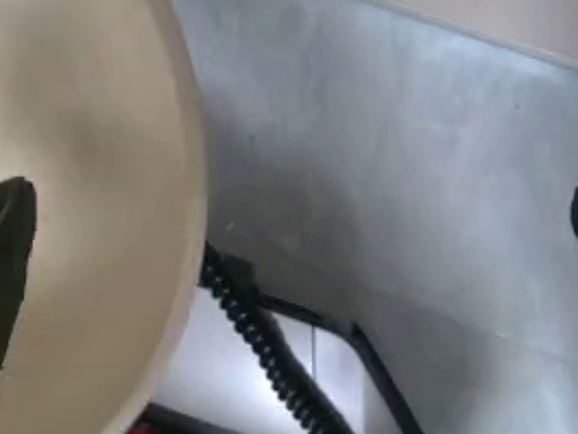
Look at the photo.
The point at (269,171) is how far from the camera in inches? Round it. Use a full sentence. In this image, the depth of the point at (269,171) is roughly 28 inches.
Figure out whether the point at (334,428) or the point at (463,188) is nearer the camera. Use a full sentence. The nearer to the camera, of the point at (463,188) and the point at (334,428), is the point at (334,428).
Give the depth of the point at (389,40) relative to the camera. I need it in inches. Round it. Use a full sentence. In camera coordinates, the point at (389,40) has a depth of 28 inches.
Work out how far the point at (278,365) is from the camera's viewpoint. I need it in inches. Round it. Use a full sentence. The point at (278,365) is at a depth of 18 inches.
From the camera, how far is the point at (500,138) in inches? Round it. Use a full sentence. From where the picture was taken, the point at (500,138) is about 28 inches away.
Can you estimate how far the point at (463,188) is from the point at (278,365) in inches? Round it. Reply in plain English. Straight-line distance, the point at (278,365) to the point at (463,188): 13 inches.
need distance the point at (389,40) to the point at (374,384)
I need it in inches. Round it. Use a full sentence. The point at (389,40) and the point at (374,384) are 15 inches apart.
